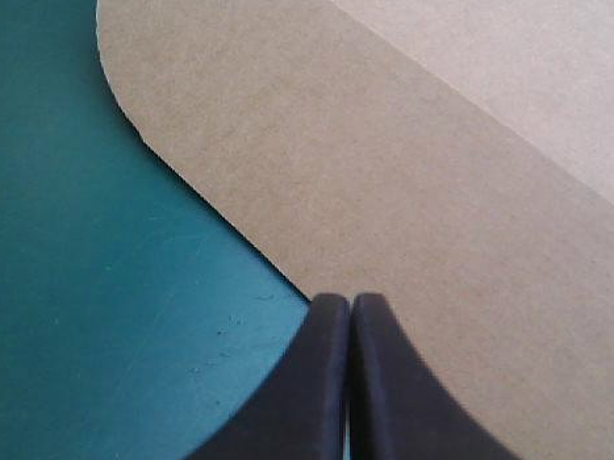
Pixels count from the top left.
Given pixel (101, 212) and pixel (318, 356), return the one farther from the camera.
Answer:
Pixel (101, 212)
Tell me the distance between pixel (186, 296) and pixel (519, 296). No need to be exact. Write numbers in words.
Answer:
Five inches
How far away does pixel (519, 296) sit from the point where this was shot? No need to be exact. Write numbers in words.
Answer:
Ten inches
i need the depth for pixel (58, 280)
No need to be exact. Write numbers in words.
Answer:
Ten inches
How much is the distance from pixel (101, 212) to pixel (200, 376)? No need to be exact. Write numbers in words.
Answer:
Three inches
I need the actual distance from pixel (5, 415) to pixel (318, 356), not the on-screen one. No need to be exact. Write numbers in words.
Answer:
Seven inches
